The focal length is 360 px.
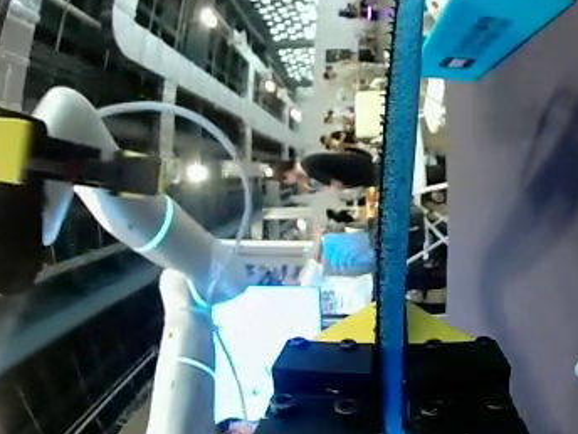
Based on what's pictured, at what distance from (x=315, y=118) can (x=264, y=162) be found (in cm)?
166.4

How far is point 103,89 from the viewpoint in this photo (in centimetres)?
550.3

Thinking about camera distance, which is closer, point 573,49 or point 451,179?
point 573,49

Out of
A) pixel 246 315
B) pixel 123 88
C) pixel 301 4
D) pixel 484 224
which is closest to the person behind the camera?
pixel 484 224

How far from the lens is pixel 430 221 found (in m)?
2.60

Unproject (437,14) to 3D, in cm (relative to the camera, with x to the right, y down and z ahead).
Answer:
(21.8, -31.9, 45.2)

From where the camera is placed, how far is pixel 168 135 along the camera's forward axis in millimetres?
7258

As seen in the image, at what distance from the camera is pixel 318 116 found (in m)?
7.86

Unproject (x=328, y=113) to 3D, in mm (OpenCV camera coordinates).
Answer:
(835, -2298, 7638)

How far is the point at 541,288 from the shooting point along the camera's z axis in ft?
1.24

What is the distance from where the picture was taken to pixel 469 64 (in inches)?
19.59

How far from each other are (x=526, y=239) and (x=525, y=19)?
311mm

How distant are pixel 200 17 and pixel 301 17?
2.46m

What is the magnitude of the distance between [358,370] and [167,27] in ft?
26.09

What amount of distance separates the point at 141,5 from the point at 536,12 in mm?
7290

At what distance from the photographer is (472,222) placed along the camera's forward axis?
653 millimetres

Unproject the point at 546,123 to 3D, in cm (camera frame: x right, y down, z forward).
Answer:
(31.8, -11.4, 34.4)

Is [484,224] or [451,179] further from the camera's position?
[451,179]

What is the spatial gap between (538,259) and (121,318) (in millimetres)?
7338

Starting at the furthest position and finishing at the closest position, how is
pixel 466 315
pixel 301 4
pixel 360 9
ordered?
1. pixel 301 4
2. pixel 360 9
3. pixel 466 315

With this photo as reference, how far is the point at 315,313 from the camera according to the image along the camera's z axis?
75.16 inches

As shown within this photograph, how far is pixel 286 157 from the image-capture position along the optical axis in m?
8.50
